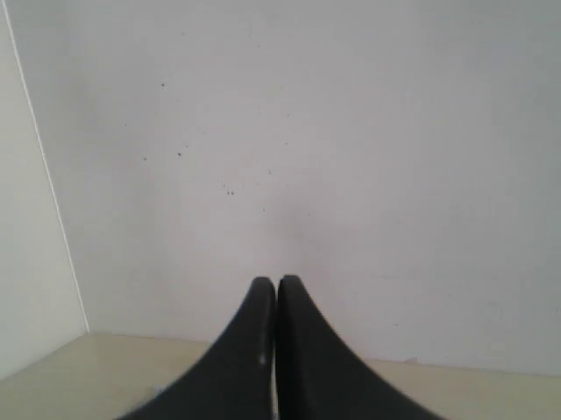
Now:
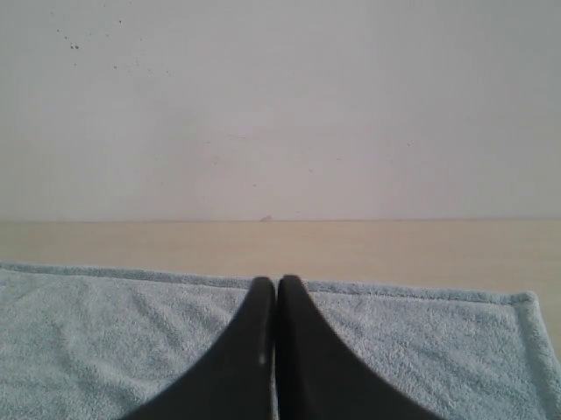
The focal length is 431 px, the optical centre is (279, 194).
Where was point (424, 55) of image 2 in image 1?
out of view
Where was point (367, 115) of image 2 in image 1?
[526, 263]
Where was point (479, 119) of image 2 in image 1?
out of view
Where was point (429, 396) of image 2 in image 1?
out of view
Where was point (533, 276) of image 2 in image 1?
out of view
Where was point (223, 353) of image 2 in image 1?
on the gripper
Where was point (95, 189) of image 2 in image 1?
hidden
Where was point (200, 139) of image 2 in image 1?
[343, 277]
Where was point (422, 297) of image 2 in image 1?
out of view
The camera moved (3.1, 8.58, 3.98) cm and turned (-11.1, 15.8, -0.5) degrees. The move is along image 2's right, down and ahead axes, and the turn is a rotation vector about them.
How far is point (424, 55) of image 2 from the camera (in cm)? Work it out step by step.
Same point in image 1: out of view, so can't triangulate
Depth ≈ 56.6 cm
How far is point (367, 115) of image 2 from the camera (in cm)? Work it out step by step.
Same point in image 1: (526, 263)
Lens distortion: small
With the camera's turn undone = (526, 263) rotated by (11.1, -15.8, 0.5) degrees = (384, 177)
Parallax in y = 177 − 115 = 62 px
Pixels from centre = 177 − 194 = -17 px
Depth = (focal length × move down − pixels from centre × move ahead) / parallax = (431 × 8.58 − (-17) × 3.98) / 62 = (3697.98 − (-67.66)) / 62 = 3765.64 / 62 = 60.7 cm
